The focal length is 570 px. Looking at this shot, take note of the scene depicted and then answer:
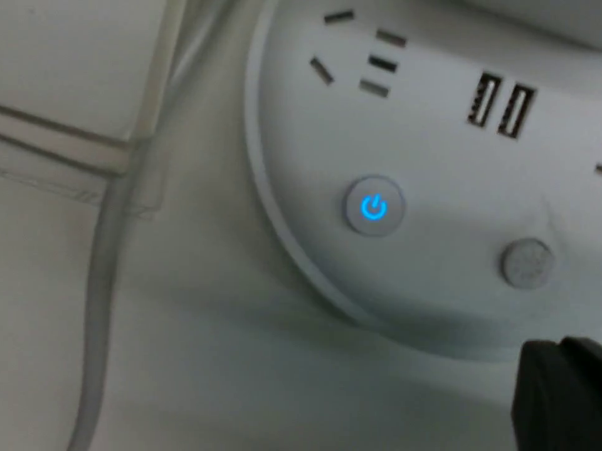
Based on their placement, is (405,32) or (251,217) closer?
(405,32)

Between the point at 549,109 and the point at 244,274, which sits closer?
the point at 549,109

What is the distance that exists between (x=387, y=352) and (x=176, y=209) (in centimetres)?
8.0

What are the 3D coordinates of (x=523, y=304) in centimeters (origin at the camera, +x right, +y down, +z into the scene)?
(5.7, 2.0, 14.1)

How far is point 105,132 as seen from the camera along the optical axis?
0.145 meters

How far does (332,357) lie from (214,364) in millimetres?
38

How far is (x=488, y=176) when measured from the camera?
0.456 feet

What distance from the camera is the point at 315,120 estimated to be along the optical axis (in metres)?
0.145

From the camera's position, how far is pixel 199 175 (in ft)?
0.589

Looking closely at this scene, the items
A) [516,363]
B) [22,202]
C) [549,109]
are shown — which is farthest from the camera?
[22,202]

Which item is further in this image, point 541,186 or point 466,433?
point 466,433

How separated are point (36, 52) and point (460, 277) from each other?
11.9cm

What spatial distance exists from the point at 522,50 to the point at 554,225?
0.143ft

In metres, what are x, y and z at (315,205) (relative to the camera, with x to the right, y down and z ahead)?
(0.004, -0.005, 0.147)

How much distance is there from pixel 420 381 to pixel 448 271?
0.049 m

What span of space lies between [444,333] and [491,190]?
0.040 metres

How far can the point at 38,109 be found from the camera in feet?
0.483

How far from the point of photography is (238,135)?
176 millimetres

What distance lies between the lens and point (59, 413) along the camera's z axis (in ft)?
0.640

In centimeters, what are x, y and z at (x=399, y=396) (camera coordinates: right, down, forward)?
(3.1, 5.4, 17.6)

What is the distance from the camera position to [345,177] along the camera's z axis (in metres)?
0.145

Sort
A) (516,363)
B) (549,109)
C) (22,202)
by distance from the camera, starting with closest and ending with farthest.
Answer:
(549,109), (516,363), (22,202)

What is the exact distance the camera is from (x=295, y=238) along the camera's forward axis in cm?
15.2
